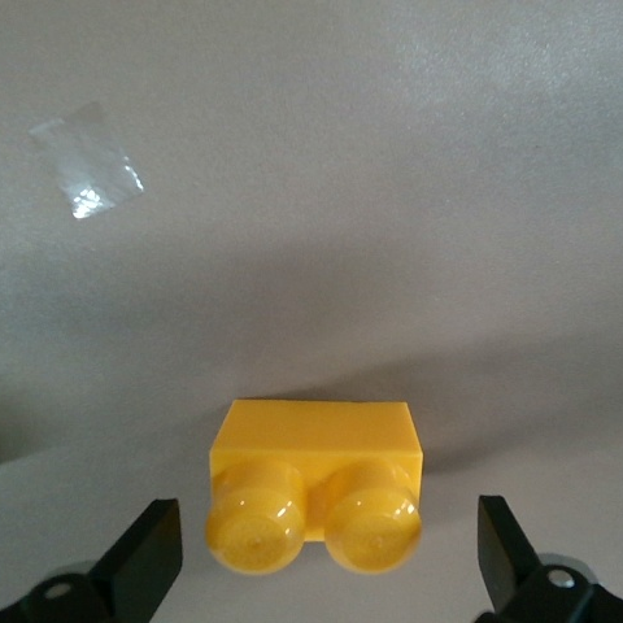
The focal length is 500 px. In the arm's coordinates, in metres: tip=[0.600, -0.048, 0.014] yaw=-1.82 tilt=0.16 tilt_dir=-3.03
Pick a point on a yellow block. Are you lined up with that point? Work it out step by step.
Yellow block: pixel (303, 470)
Going straight down, the gripper lands at: (331, 507)
Error right in the picture ≈ -0.009 m
Error up in the picture ≈ 0.022 m
Picture right, in the arm's axes = (cos(yaw), sin(yaw)) = (cos(-1.82), sin(-1.82)) = (-0.247, -0.969)
Picture up, in the arm's axes = (-sin(yaw), cos(yaw)) = (0.969, -0.247)
Move = error right * picture right + error up * picture up = -0.009 * (-0.247, -0.969) + 0.022 * (0.969, -0.247) = (0.024, 0.003) m
Goal = tip + move = (0.600, -0.048) + (0.024, 0.003) = (0.624, -0.045) m
Length of the move = sqrt(0.024^2 + 0.003^2) = 0.024 m
Lined up (within 0.02 m)? 0.024 >= 0.02, so no
